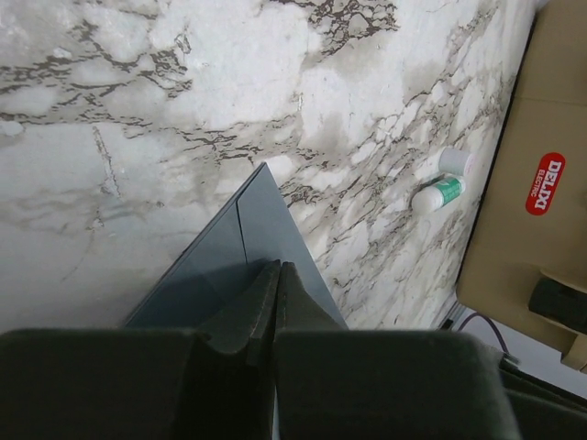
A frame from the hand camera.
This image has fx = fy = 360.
Which is the closer of the two, the surface at x=119, y=185 or the surface at x=548, y=156?
surface at x=119, y=185
From this vantage point, how far off is the surface at x=403, y=251 (cm)?
29.3
Can you tell me whether the surface at x=140, y=284 or the surface at x=345, y=176 is closer to the camera?
surface at x=140, y=284
Give the depth of the surface at x=168, y=241 relative to the camera. Report lengths in cm.
10.7
